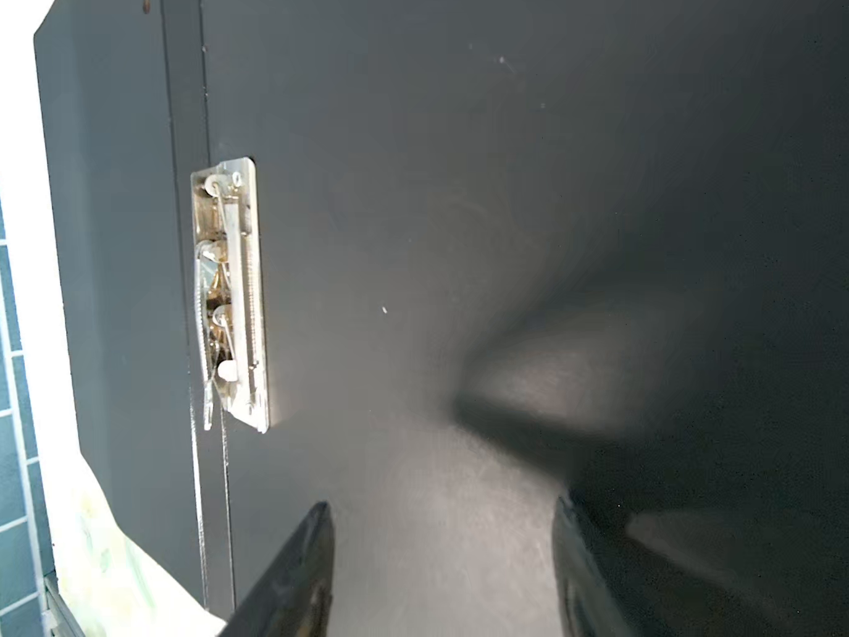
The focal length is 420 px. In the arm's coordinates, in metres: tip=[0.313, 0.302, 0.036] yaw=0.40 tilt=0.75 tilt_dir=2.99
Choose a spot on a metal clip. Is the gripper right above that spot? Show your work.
Metal clip: at (227, 280)
Where the gripper would land: (475, 481)
Offset right in the image: about -0.113 m
Offset up in the image: about 0.043 m
Image right, in the arm's axes = (cos(yaw), sin(yaw)) = (cos(0.40), sin(0.40)) = (0.921, 0.389)
Image up, in the arm's axes = (-sin(yaw), cos(yaw)) = (-0.389, 0.921)
Move = offset right * image right + offset up * image up = -0.113 * (0.921, 0.389) + 0.043 * (-0.389, 0.921) = (-0.121, -0.004) m
Goal = tip + move = (0.313, 0.302) + (-0.121, -0.004) = (0.192, 0.298) m
Distance to move = sqrt((-0.121)^2 + (-0.004)^2) = 0.121 m
Lined up (within 0.02 m)? 0.121 >= 0.02, so no
